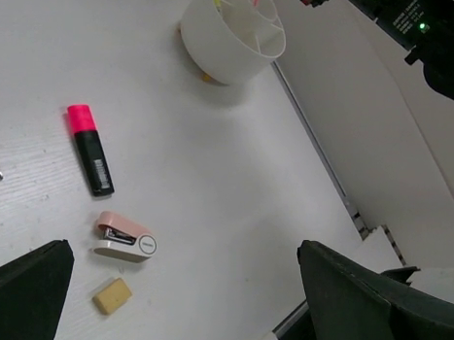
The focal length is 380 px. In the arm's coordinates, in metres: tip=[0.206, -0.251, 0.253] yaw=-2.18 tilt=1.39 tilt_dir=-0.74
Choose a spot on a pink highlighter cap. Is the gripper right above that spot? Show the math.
Pink highlighter cap: at (79, 114)
Where the gripper would land: (31, 329)
Offset right in the picture ≈ 0.004 m
Offset up in the picture ≈ 0.223 m
Picture right, in the arm's axes = (cos(yaw), sin(yaw)) = (cos(-2.18), sin(-2.18)) = (-0.572, -0.820)
Picture up, in the arm's axes = (-sin(yaw), cos(yaw)) = (0.820, -0.572)
Move = offset right · picture right + offset up · picture up = 0.004 · (-0.572, -0.820) + 0.223 · (0.820, -0.572) = (0.181, -0.131) m
Goal = tip + move = (0.206, -0.251) + (0.181, -0.131) = (0.387, -0.382) m
Length of the move = √(0.181² + (-0.131)²) = 0.223 m
Lined up (within 0.02 m)? 0.223 ≥ 0.02, so no
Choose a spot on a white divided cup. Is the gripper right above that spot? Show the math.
White divided cup: at (232, 41)
Where the gripper would land: (31, 329)
Offset right in the picture ≈ 0.168 m
Offset up in the picture ≈ 0.376 m
Picture right, in the arm's axes = (cos(yaw), sin(yaw)) = (cos(-2.18), sin(-2.18)) = (-0.572, -0.820)
Picture up, in the arm's axes = (-sin(yaw), cos(yaw)) = (0.820, -0.572)
Move = offset right · picture right + offset up · picture up = 0.168 · (-0.572, -0.820) + 0.376 · (0.820, -0.572) = (0.212, -0.353) m
Goal = tip + move = (0.206, -0.251) + (0.212, -0.353) = (0.418, -0.604) m
Length of the move = √(0.212² + (-0.353)²) = 0.412 m
Lined up (within 0.02 m)? 0.412 ≥ 0.02, so no
